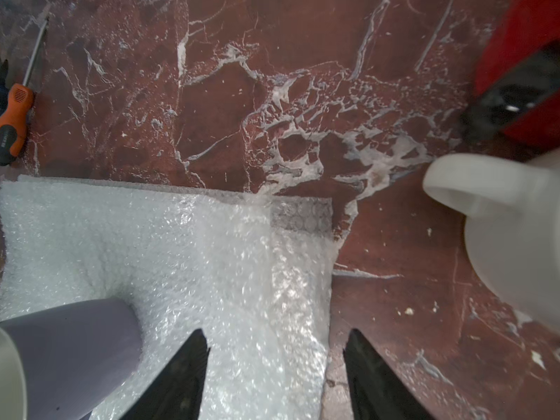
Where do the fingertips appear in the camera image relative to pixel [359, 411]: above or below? Above.
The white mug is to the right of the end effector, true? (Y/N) Y.
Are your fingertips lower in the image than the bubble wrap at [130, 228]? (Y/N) Y.
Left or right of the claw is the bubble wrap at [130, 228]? Left.
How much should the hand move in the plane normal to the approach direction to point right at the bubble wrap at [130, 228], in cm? Left 14.6 centimetres and down 3.5 centimetres.
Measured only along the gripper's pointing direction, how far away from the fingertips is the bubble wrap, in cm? About 13.8 centimetres.
